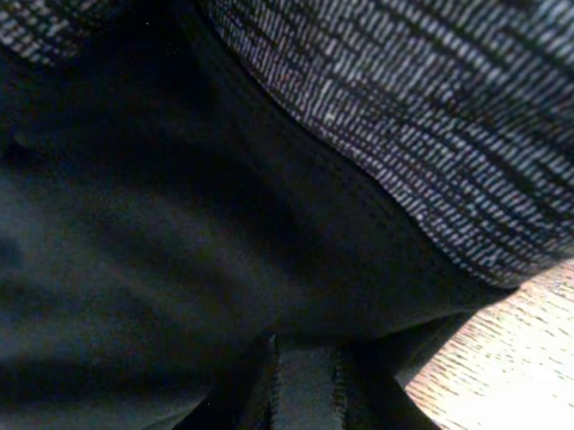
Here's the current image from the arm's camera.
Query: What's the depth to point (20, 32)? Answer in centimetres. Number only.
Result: 6.9
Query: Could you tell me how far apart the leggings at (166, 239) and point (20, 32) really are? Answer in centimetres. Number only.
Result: 4.9
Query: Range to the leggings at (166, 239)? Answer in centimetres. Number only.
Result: 9.6
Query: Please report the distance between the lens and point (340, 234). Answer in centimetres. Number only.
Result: 8.2
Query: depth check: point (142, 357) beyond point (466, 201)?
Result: Yes
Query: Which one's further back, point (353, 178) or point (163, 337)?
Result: point (163, 337)
